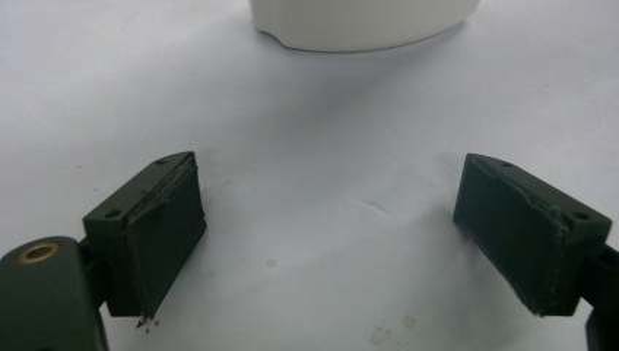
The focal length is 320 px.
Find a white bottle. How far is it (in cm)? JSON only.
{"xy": [313, 25], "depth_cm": 12.6}
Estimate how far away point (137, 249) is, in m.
0.064
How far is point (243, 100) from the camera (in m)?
0.123
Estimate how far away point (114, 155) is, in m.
0.112
